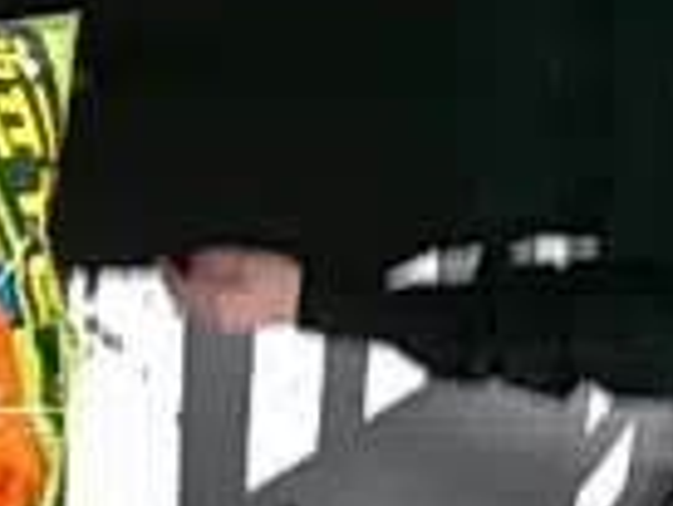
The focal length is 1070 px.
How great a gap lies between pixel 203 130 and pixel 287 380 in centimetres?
199.0

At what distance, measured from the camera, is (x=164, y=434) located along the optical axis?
7.446 ft

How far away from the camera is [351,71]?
0.848 metres

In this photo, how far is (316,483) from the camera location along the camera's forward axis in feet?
10.175

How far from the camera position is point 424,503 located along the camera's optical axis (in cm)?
411.5

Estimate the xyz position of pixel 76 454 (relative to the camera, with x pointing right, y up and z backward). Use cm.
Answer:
(-51.2, -39.4, -201.9)

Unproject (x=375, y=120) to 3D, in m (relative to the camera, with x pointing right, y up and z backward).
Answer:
(0.025, 0.099, -0.843)

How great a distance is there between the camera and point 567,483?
6.684m

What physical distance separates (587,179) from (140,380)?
1.479 metres

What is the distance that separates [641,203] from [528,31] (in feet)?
0.484

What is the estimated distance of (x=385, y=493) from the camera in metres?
3.658

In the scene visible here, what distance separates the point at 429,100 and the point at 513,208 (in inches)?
4.05

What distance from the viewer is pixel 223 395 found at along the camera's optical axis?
2505mm

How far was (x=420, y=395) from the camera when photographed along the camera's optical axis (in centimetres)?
383.1

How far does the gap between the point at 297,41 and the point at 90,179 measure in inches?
8.23

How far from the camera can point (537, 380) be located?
33.71 inches

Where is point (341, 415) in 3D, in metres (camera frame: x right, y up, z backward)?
(0.005, -0.486, -3.188)

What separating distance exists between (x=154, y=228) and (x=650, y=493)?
1059.3cm
